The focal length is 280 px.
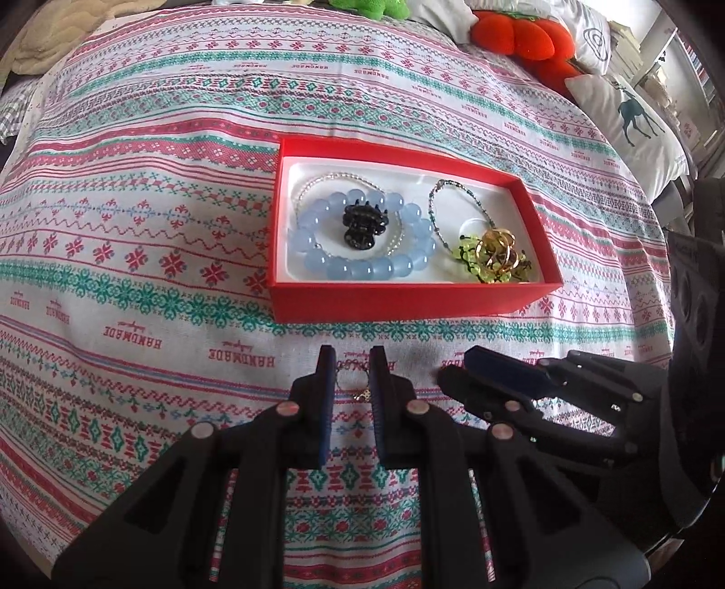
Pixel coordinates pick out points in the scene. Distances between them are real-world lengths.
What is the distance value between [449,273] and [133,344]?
0.183 metres

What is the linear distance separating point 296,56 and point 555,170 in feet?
1.216

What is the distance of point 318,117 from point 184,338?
19.7 centimetres

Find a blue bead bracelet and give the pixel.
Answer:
(363, 234)

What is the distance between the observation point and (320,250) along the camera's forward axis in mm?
130

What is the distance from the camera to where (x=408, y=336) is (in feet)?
0.529

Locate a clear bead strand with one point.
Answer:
(335, 178)

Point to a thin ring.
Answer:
(355,383)

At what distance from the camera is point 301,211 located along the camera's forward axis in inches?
5.39

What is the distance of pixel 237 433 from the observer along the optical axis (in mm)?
68

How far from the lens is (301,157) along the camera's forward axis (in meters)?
0.149

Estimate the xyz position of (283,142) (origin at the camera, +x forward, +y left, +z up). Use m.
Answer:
(0.134, 0.036, 0.077)

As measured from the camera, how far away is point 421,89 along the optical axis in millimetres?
264

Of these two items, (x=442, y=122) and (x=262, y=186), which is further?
(x=442, y=122)

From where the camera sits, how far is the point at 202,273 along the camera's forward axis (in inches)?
5.86

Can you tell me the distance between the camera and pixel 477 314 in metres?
0.173

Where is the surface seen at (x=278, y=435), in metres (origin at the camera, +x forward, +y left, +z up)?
(0.068, 0.020, -0.042)

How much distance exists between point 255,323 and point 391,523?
5.46 inches

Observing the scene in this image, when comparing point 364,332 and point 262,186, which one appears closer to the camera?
point 364,332

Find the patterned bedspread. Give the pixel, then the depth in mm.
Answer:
[136, 253], 135 mm

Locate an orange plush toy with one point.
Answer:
(517, 33)

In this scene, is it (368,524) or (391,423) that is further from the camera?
(368,524)
